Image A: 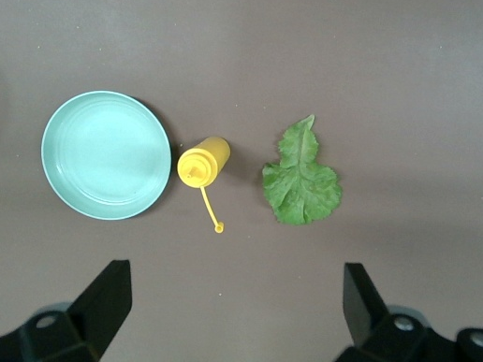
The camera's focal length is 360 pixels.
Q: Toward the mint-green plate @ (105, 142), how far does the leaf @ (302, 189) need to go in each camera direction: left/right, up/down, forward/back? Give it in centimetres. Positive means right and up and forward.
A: (-30.6, 7.2, 0.0)
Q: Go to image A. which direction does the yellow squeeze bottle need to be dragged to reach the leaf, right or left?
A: right
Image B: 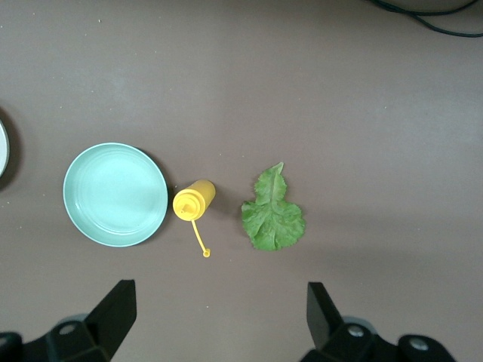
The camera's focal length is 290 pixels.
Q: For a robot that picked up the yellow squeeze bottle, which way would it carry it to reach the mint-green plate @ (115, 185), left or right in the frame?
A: left
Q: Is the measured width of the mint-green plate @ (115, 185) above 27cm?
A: nope
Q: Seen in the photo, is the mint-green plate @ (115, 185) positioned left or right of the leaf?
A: left
